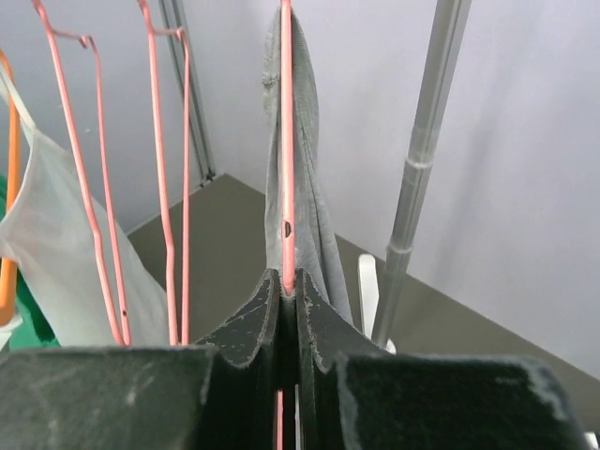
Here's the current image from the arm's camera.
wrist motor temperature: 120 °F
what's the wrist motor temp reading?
The wrist motor temperature reads 120 °F.
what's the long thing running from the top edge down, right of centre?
a metal pole
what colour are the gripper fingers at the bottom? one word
Black
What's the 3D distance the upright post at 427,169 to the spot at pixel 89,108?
About 60.2 centimeters
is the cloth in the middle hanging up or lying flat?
It's hanging up.
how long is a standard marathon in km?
about 42.2 km
